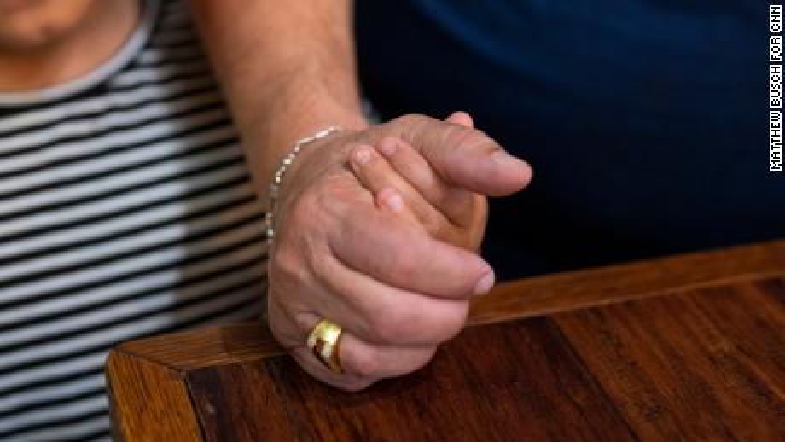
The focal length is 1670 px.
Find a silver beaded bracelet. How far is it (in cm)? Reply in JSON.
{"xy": [284, 171], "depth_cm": 75.8}
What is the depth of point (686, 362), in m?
0.696
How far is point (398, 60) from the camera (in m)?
0.995
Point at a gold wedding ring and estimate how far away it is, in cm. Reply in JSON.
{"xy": [326, 343], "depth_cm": 67.6}
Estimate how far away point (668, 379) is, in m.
0.685
